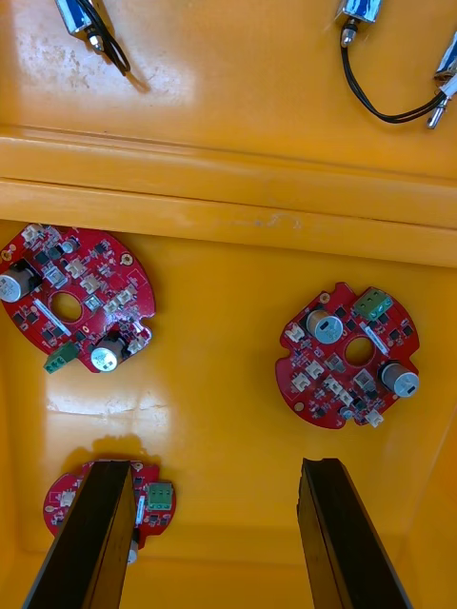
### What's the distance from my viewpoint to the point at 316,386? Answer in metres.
0.227 m, roughly.

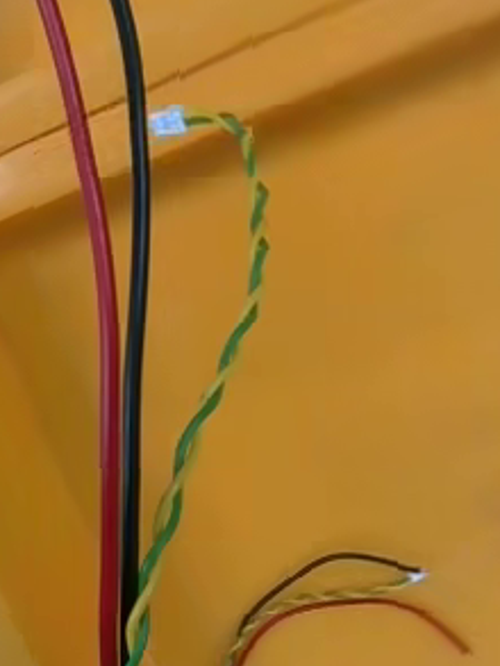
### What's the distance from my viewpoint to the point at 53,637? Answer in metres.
0.272 m, roughly.

